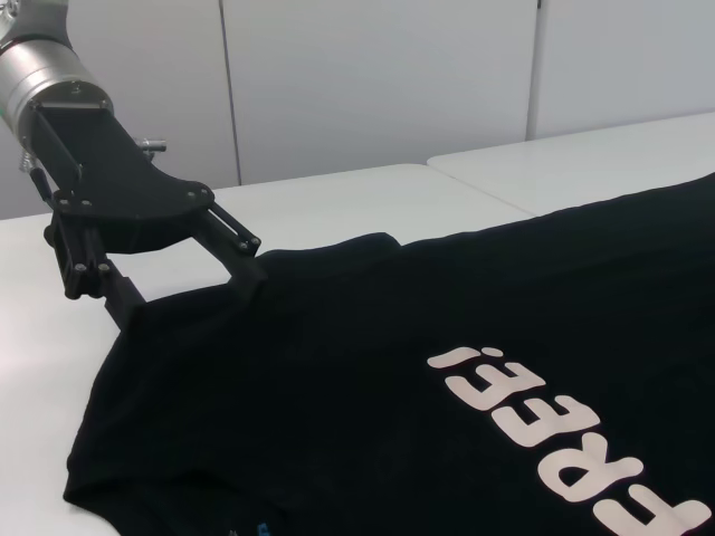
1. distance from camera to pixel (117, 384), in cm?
40.8 cm
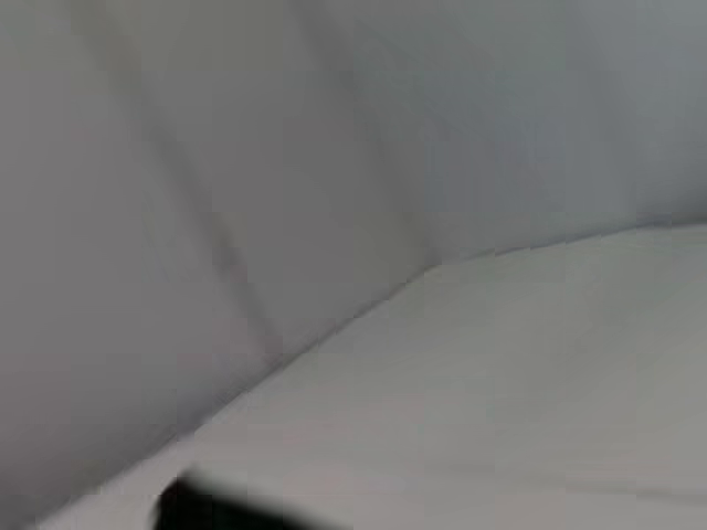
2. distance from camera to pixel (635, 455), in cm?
46.8 cm
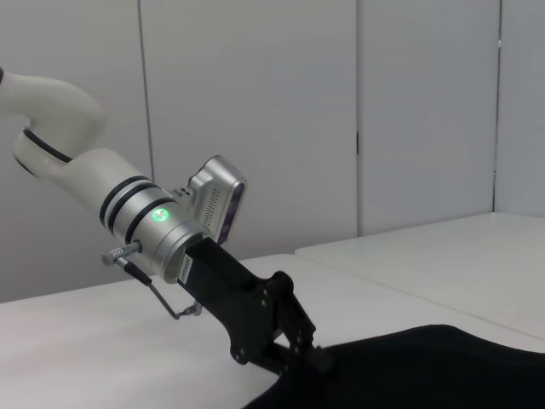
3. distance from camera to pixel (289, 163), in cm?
98.9 cm
